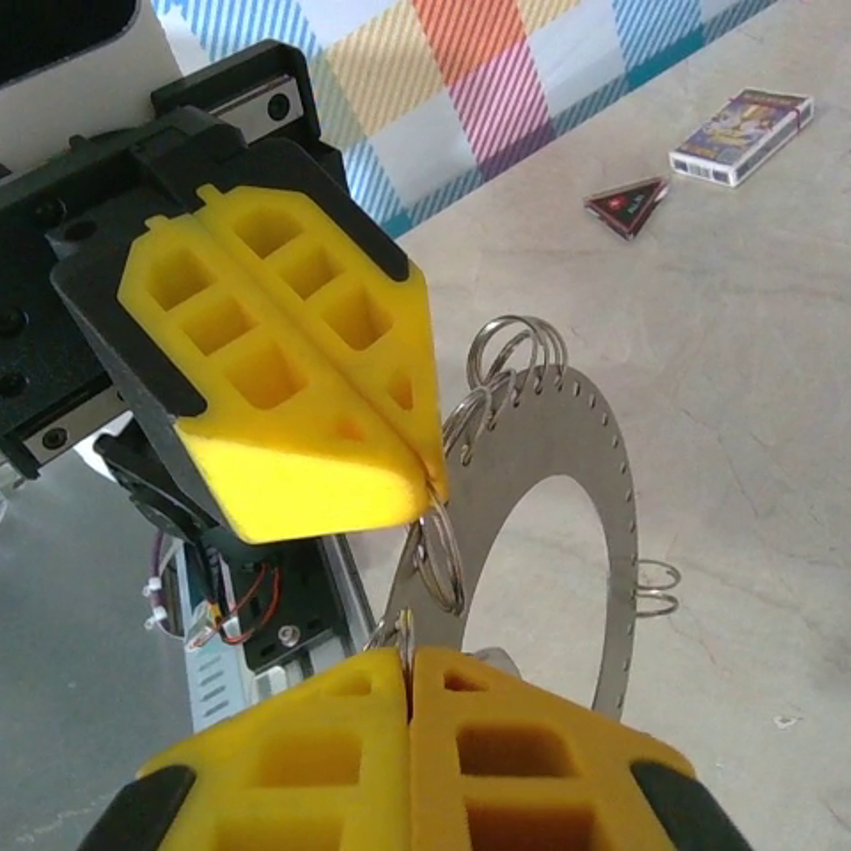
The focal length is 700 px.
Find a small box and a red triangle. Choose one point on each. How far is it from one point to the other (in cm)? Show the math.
Small box: pixel (731, 146), depth ≈ 52.0 cm
Red triangle: pixel (624, 208), depth ≈ 54.9 cm
Offset in the image plane ≈ 8.1 cm
Depth offset = 54.9 - 52.0 = 2.9 cm
Total distance = sqrt(offset in the image plane^2 + depth offset^2) = sqrt(8.1^2 + 2.9^2) = 8.6 cm
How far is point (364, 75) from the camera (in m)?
0.624
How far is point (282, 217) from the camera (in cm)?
12.4
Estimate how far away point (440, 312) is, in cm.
58.0
